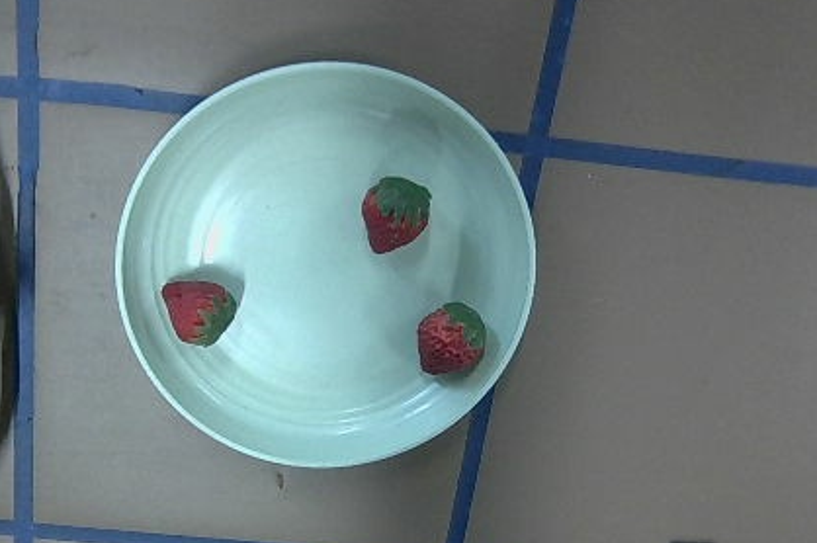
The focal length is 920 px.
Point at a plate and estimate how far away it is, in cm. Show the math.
Pixel: (307, 170)
Opposite edges: (116, 264), (534, 264)
Span in pixels = 534 − 116 = 418 px
Real span ≈ 19.6 cm
Depth = focal length × real span ÷ span in pixels = 920 × 19.6 ÷ 418 = 43.1 cm
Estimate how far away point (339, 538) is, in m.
0.514
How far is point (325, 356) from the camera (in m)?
0.467
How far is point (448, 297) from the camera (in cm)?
45.8
